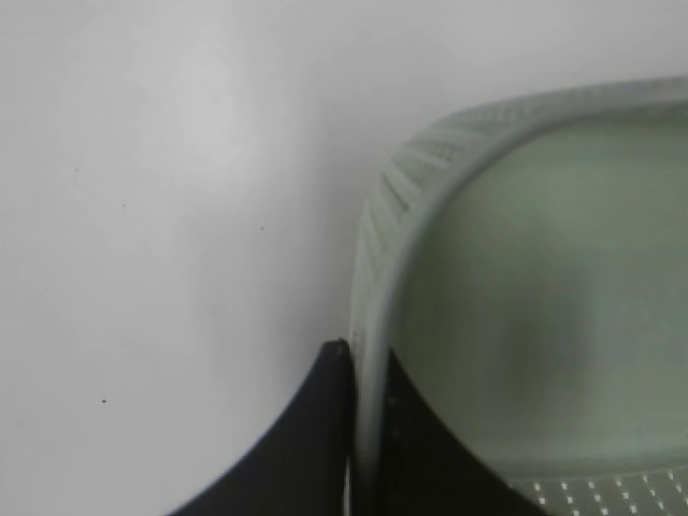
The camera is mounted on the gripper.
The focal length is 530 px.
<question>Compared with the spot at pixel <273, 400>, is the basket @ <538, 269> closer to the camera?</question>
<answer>yes</answer>
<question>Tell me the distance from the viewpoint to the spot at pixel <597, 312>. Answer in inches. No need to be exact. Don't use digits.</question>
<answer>eight inches</answer>
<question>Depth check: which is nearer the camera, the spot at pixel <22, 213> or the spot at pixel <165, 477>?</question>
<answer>the spot at pixel <22, 213></answer>
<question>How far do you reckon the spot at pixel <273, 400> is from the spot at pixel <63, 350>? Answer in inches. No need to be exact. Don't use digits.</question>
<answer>four inches</answer>
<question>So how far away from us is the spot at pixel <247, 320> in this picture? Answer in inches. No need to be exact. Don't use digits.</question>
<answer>nine inches</answer>
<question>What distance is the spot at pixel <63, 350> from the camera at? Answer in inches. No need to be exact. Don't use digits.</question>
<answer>nine inches</answer>
